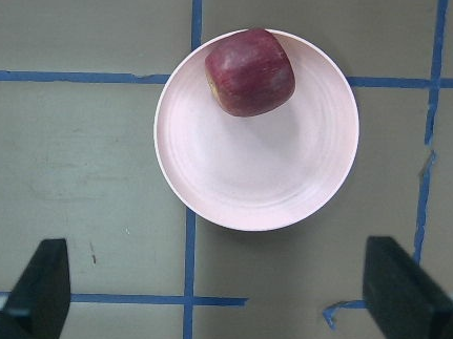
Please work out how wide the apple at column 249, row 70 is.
7.2 cm.
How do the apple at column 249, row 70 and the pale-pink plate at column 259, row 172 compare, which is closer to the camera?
The apple.
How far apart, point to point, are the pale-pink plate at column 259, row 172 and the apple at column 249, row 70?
13.0 cm.
